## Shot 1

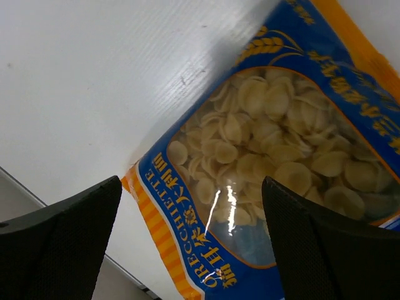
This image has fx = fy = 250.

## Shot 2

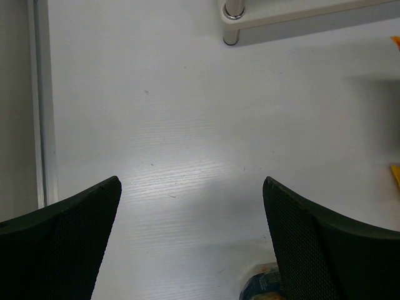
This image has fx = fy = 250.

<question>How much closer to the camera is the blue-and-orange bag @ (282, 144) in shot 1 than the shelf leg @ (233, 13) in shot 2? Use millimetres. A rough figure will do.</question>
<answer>167 mm</answer>
